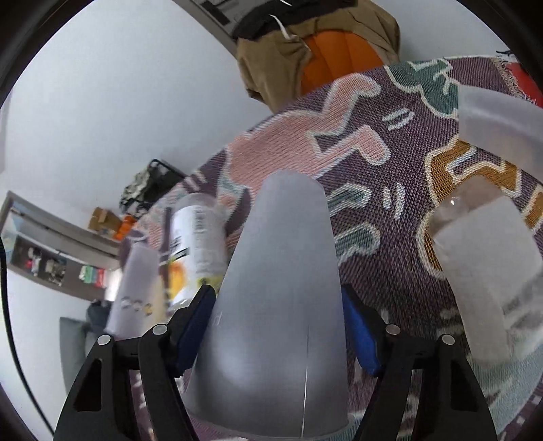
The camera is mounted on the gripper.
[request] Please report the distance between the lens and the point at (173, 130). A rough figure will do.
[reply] 1323 mm.
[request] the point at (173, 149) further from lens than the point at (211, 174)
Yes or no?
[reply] Yes.
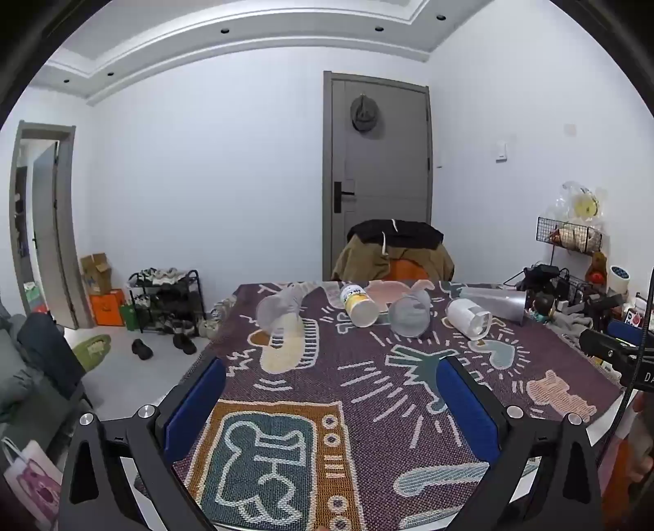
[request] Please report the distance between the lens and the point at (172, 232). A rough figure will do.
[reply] 1718 mm.
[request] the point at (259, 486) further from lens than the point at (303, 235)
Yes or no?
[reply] No.
